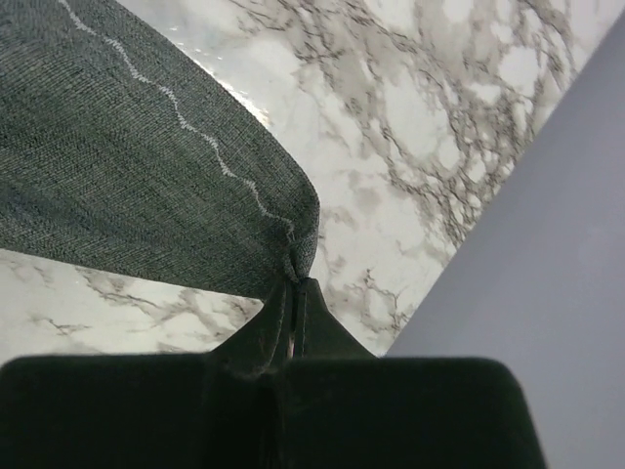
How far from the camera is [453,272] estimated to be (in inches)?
16.32

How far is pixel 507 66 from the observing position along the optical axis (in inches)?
13.56

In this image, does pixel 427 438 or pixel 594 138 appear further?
pixel 594 138

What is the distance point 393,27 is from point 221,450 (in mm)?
310

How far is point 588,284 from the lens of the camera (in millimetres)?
338

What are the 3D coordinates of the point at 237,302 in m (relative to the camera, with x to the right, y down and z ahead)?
(-0.063, 0.054, 0.313)

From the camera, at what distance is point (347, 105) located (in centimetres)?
29.2

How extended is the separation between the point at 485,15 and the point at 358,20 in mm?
123

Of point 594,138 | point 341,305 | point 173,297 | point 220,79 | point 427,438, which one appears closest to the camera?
point 427,438

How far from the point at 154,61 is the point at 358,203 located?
190 millimetres

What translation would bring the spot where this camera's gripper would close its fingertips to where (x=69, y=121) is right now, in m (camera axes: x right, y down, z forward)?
(-0.114, -0.076, 0.037)

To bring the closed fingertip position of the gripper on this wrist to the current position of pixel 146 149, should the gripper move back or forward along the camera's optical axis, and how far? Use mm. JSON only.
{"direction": "forward", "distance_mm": 47}

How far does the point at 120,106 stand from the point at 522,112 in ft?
1.173

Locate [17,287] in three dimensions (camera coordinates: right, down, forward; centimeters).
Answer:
(-18.9, 3.2, 24.0)

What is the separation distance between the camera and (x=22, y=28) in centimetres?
18.1

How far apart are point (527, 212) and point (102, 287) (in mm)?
399

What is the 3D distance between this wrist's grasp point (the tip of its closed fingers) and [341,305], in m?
0.220

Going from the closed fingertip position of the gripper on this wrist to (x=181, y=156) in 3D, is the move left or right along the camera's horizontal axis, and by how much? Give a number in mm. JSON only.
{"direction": "left", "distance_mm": 63}

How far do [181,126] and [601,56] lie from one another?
43.7 centimetres

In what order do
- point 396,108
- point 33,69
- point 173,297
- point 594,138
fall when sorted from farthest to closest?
point 594,138 > point 396,108 > point 173,297 > point 33,69

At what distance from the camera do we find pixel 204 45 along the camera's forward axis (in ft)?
0.776

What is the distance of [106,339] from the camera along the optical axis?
277mm

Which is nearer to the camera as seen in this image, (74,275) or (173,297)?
(74,275)

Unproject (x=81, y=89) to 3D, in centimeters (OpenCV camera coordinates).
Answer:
(-11.5, -7.2, 18.6)

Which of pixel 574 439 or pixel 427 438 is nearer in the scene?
pixel 427 438

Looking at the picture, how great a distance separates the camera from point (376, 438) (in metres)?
0.029

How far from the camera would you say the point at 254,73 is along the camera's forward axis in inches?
10.04
